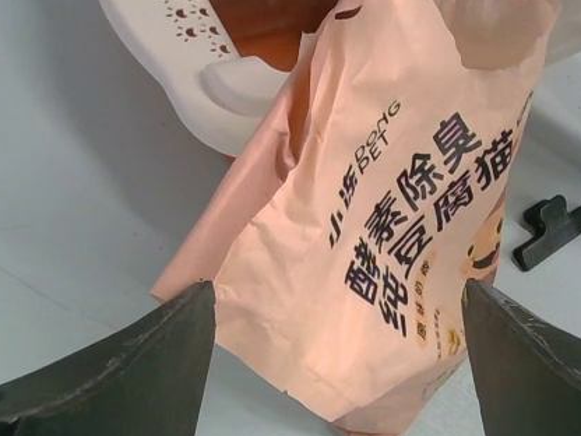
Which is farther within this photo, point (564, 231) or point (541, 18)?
point (564, 231)

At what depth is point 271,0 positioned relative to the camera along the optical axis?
1.671 ft

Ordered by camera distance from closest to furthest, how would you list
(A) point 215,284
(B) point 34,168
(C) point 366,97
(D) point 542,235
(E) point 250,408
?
1. (A) point 215,284
2. (C) point 366,97
3. (E) point 250,408
4. (B) point 34,168
5. (D) point 542,235

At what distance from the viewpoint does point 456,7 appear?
254 mm

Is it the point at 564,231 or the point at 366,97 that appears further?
the point at 564,231

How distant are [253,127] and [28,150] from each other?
19.5cm

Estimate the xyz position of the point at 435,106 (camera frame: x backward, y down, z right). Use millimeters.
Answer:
(-241, -50, 65)

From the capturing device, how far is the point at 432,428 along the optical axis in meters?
0.390

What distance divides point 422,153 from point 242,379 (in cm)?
22.0

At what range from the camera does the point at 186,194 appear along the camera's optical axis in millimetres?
430

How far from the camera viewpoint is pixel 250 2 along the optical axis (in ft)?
1.653

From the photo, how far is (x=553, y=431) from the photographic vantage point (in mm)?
87

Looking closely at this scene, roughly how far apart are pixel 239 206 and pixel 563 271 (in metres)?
0.390

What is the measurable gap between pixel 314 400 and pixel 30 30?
0.405m

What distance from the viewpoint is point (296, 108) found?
6.95 inches

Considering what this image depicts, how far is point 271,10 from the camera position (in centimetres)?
50.5

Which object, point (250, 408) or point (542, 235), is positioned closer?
point (250, 408)

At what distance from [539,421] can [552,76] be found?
0.537m

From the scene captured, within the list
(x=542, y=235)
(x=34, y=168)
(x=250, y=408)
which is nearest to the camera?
(x=250, y=408)

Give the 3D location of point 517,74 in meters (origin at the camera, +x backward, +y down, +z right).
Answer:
(-0.253, -0.069, 0.109)

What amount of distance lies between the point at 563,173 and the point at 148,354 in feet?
1.618

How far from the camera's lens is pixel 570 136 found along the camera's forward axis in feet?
1.694

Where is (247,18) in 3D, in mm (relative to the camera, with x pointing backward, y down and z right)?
(-497, -178, -37)
